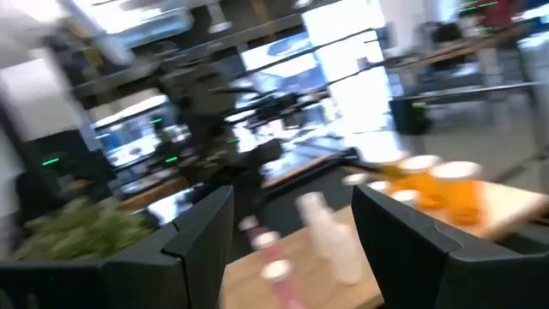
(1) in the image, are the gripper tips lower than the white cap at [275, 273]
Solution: no
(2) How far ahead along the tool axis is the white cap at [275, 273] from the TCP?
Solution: 16.9 cm
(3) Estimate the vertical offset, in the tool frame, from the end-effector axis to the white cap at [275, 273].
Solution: down 19.6 cm
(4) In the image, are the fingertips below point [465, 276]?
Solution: no
